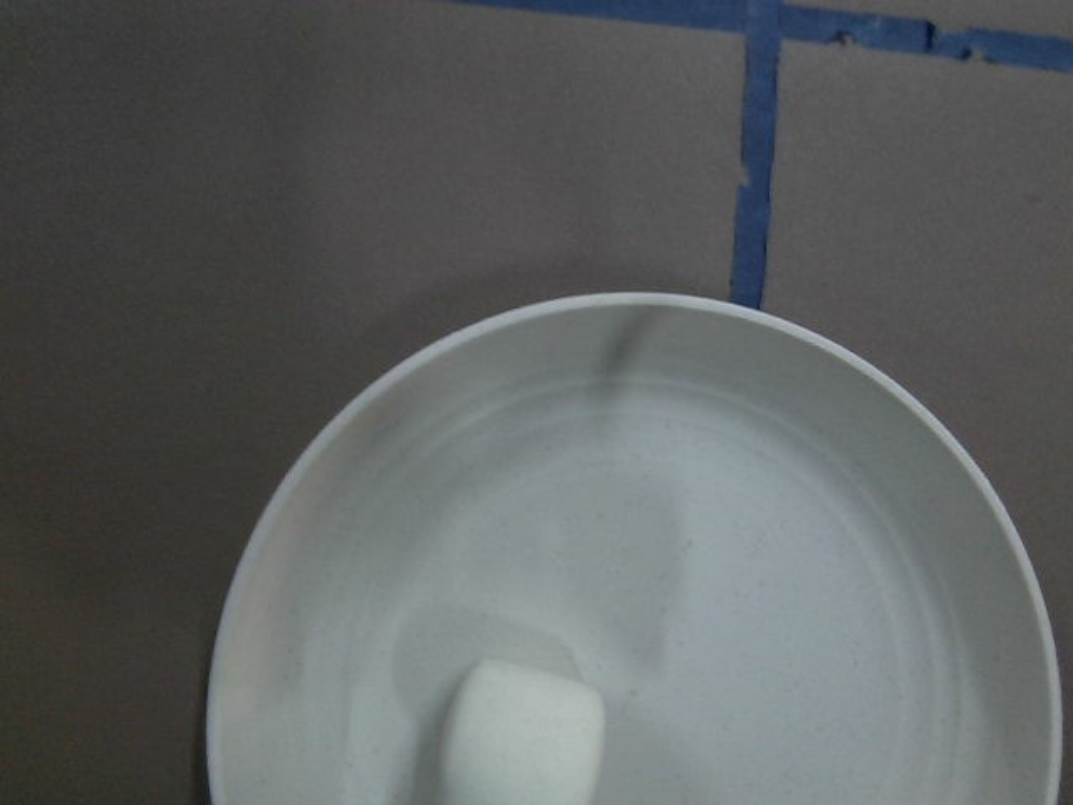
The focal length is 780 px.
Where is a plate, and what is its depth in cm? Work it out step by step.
Pixel: (788, 503)
Endpoints: (247, 549), (1023, 549)
Size in the image = 1023 - 247 = 776 px
Actual size: about 20.2 cm
Depth = focal length * actual size / size in the image = 780 * 20.2 / 776 = 20.3 cm
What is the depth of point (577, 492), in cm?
21.8
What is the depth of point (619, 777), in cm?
21.4
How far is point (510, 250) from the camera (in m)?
0.225
